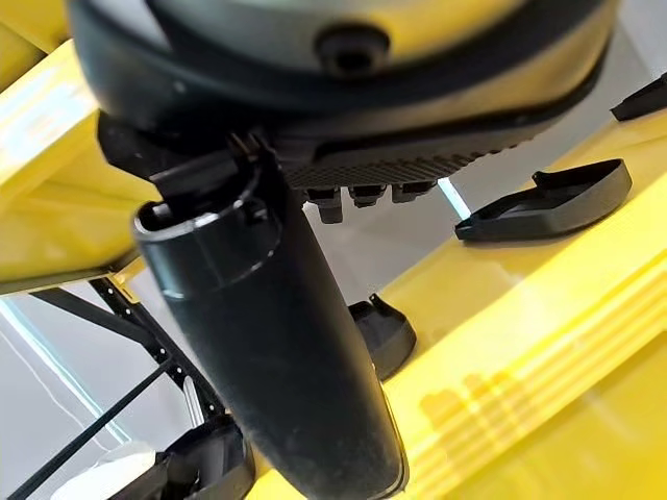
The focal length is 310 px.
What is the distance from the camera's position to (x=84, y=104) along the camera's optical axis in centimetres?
23.1

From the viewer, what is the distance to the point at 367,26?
0.143 ft

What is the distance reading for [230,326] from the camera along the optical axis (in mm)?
61

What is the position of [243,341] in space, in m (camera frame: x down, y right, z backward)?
(0.016, -0.018, -0.062)

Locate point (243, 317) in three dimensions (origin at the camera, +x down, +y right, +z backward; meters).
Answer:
(0.011, -0.017, -0.060)

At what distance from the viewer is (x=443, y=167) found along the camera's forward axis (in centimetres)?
7.4

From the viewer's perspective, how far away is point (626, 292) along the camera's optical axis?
273mm

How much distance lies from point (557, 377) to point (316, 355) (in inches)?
11.48

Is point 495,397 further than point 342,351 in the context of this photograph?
Yes

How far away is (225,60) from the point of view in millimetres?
46

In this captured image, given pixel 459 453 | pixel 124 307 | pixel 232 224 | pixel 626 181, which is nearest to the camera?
pixel 232 224

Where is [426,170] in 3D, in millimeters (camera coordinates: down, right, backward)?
(-21, 22, -74)

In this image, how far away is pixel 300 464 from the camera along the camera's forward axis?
0.075 meters

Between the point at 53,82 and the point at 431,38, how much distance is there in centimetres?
30.3

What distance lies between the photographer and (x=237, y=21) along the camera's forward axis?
0.140 feet

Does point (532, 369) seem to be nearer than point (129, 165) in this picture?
No

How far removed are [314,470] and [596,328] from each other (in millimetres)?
300

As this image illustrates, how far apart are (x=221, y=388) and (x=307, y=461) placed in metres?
0.028

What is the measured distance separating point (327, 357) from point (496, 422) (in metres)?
0.269

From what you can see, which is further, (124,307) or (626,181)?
(124,307)

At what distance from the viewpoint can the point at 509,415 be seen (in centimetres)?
26.8

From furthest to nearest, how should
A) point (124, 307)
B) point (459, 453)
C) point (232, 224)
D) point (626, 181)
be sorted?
1. point (124, 307)
2. point (626, 181)
3. point (459, 453)
4. point (232, 224)
